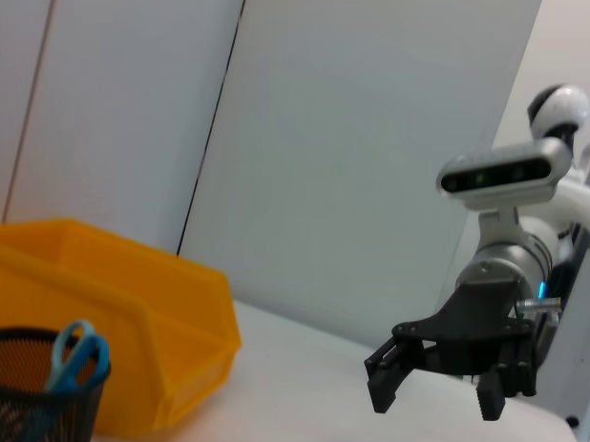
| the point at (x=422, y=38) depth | 804 mm |
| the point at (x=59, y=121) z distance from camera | 543 mm |
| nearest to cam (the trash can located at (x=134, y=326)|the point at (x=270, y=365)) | The trash can located at (x=134, y=326) |
